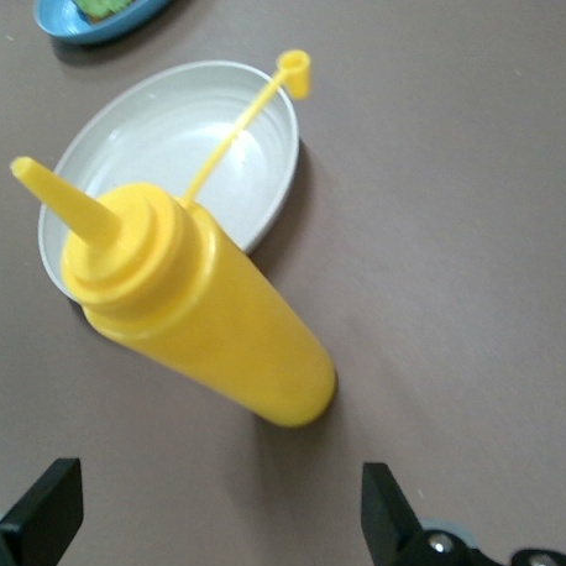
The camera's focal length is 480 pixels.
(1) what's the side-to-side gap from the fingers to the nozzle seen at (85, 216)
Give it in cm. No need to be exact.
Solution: 3 left
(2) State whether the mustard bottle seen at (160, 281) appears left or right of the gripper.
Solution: left
